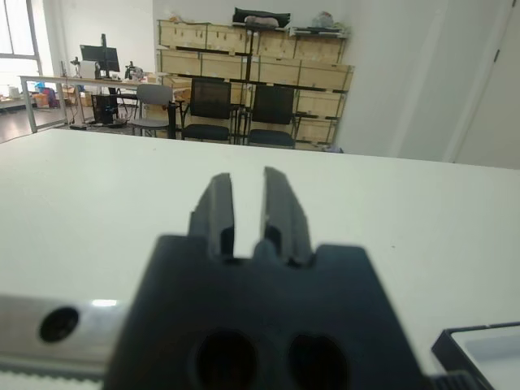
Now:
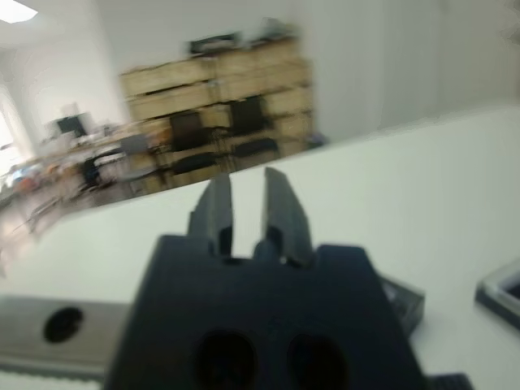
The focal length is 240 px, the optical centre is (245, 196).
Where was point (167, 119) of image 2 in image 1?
[190, 79]
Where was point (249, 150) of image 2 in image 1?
[261, 137]
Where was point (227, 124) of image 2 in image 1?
[248, 104]
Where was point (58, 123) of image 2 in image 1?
[82, 49]
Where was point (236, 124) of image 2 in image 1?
[256, 107]
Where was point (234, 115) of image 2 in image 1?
[257, 97]
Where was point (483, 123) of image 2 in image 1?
[499, 176]
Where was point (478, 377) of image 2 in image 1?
out of view
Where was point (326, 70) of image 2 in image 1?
[363, 82]
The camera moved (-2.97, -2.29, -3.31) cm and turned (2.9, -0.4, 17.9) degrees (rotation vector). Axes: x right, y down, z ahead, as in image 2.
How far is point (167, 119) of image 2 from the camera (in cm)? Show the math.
Match in image 1: (190, 79)
Lens distortion: small
Corrected for the turn = (190, 79) rotated by (-2.9, 0.4, -17.9) degrees = (162, 115)
Parallax in x = 162 − 167 = -5 px, too small to triangulate
Estimated depth ≈ 257.2 cm
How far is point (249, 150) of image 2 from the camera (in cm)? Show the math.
Match in image 1: (261, 137)
Lens distortion: small
Corrected for the turn = (261, 137) rotated by (-2.9, 0.4, -17.9) degrees = (246, 147)
Parallax in x = 246 − 249 = -3 px, too small to triangulate
Estimated depth ≈ 251.6 cm
